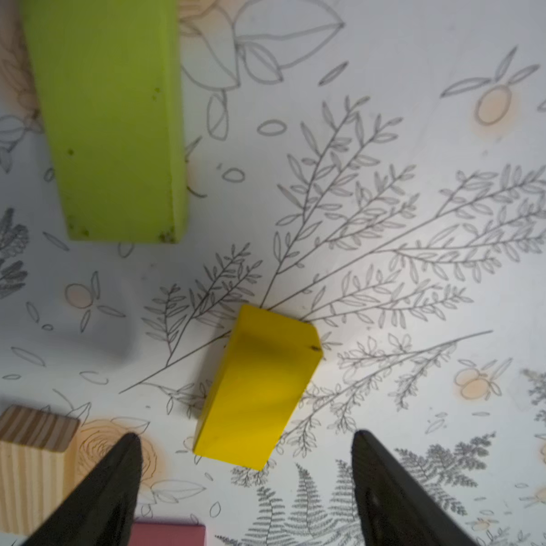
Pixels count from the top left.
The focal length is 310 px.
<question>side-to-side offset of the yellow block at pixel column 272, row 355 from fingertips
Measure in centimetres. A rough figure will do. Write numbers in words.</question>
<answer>one centimetre to the right</answer>
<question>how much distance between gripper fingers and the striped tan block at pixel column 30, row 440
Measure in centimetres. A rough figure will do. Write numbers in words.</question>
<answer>eight centimetres</answer>
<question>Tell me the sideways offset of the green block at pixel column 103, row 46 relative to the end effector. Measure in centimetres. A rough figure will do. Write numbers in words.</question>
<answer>three centimetres to the left</answer>
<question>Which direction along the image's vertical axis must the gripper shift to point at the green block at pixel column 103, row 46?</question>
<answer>up</answer>
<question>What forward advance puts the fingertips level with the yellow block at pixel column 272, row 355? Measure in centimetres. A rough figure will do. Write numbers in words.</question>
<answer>one centimetre</answer>
